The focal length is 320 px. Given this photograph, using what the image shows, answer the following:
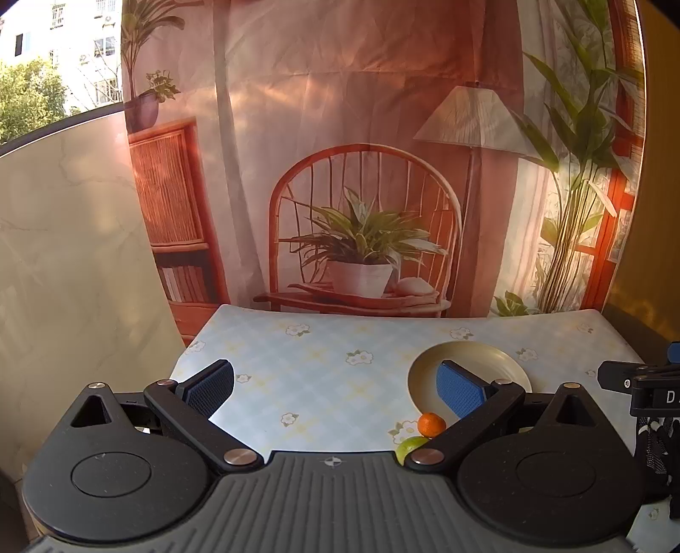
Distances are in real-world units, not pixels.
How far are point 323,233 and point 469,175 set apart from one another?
28.9cm

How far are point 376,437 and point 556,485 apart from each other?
0.336 meters

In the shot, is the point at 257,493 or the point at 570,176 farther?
the point at 570,176

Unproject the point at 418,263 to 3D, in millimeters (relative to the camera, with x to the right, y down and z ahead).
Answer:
(163, -46, 597)

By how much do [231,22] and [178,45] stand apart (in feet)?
0.362

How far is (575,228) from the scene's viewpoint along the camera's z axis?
520mm

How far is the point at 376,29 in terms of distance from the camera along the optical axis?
378mm

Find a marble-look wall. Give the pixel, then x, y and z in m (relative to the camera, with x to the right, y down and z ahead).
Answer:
(64, 255), at (-0.676, -0.082, 0.579)

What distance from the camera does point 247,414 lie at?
382 millimetres

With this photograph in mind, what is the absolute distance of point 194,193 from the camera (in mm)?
555

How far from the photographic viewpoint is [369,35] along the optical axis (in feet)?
1.266

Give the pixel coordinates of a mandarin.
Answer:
(432, 424)

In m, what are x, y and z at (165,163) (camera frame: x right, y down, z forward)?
(-0.328, -0.241, 0.525)

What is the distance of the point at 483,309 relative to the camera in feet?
2.125

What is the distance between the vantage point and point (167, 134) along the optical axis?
1.617ft

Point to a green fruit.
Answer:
(409,446)

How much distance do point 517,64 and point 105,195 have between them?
949 mm

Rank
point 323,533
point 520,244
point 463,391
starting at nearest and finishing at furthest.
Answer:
point 323,533, point 463,391, point 520,244

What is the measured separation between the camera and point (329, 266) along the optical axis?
0.623 meters

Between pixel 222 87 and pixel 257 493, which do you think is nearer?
pixel 257 493
